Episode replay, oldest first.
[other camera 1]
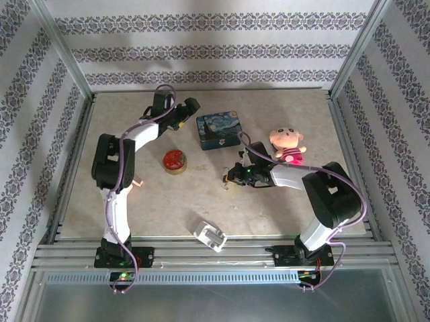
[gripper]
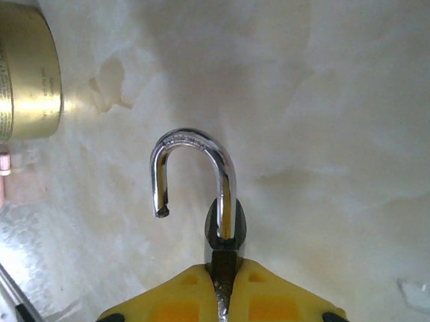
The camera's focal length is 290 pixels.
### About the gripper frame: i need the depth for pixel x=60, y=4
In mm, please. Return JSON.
{"answer_mm": 181}

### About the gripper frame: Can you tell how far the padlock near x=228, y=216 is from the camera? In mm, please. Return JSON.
{"answer_mm": 84}

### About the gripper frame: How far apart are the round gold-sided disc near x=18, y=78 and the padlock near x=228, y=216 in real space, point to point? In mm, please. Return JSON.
{"answer_mm": 170}

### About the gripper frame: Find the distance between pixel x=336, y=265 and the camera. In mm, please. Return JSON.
{"answer_mm": 88}

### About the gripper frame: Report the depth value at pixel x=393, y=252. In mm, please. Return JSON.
{"answer_mm": 77}

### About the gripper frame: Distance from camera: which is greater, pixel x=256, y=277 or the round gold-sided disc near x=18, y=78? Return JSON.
{"answer": "round gold-sided disc near x=18, y=78"}

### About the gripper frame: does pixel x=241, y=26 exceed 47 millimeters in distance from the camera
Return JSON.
{"answer": true}

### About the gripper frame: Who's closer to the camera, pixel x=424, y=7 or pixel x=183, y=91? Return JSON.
{"answer": "pixel x=424, y=7"}

